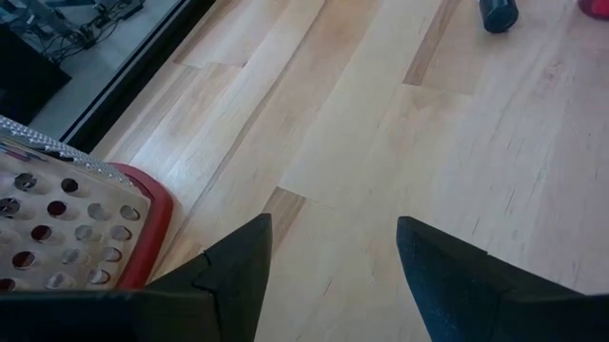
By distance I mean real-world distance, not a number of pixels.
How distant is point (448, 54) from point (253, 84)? It's about 14.3 cm.
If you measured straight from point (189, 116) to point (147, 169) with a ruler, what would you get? Roughly 5.3 cm.
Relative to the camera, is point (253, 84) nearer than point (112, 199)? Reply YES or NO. NO
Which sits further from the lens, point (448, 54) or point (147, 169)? Point (147, 169) is further.
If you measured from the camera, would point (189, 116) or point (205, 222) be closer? Point (205, 222) is in front.
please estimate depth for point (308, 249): Somewhere near 16.7 cm.
